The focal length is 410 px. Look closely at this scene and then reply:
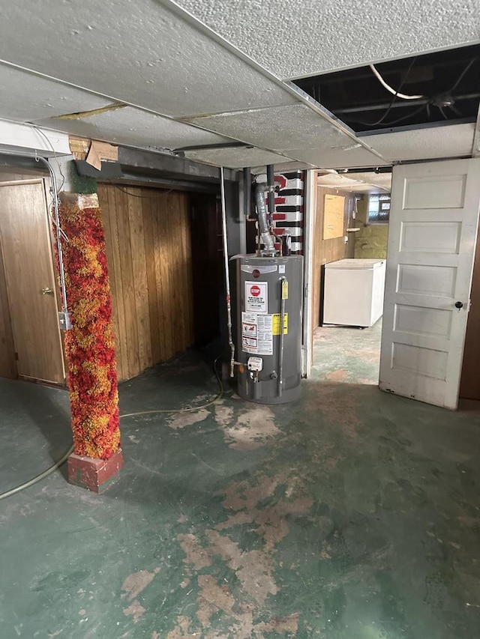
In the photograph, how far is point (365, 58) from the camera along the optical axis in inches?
44.7

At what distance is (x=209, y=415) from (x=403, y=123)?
8.35 feet

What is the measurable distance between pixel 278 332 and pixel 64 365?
2.03 m

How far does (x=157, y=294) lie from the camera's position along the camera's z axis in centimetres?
451

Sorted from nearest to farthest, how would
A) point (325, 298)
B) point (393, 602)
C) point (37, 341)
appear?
point (393, 602), point (37, 341), point (325, 298)

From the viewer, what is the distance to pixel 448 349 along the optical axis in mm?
3252

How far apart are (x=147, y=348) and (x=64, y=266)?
2.16 m

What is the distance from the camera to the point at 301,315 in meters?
3.82

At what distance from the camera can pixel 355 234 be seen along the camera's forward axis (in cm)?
789

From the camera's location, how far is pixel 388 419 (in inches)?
128

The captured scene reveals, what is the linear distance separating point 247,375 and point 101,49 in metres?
2.82

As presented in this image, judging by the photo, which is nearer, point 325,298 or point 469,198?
point 469,198

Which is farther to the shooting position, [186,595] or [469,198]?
[469,198]

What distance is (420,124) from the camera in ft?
6.88

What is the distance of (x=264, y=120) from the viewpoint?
70.4 inches

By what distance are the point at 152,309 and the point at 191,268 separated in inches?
34.6

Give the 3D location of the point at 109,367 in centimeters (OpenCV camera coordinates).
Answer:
(-77, 28, 245)

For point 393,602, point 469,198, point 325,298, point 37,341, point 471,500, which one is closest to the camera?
point 393,602

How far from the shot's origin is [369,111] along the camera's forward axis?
2617mm

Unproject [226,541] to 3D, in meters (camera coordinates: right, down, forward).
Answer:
(-0.07, 1.10, 2.05)

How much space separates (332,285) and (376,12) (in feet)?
16.4

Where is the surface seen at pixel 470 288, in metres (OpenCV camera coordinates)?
(1.80, -0.24, 3.22)

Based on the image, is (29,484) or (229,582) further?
(29,484)
